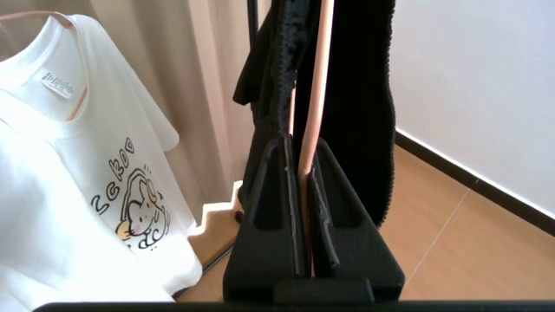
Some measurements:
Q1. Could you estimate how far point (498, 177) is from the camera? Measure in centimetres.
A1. About 131 centimeters from the camera.

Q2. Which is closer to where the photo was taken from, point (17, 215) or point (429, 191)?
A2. Point (17, 215), it seems.

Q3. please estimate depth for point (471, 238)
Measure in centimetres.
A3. Approximately 127 centimeters.

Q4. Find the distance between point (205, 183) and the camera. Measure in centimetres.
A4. 119 centimeters, roughly.

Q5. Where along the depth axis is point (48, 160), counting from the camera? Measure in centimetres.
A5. 33 centimeters.

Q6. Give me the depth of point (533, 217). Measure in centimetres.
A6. That's 128 centimeters.

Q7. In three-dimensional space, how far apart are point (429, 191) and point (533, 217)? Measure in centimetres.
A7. Looks like 43 centimeters.

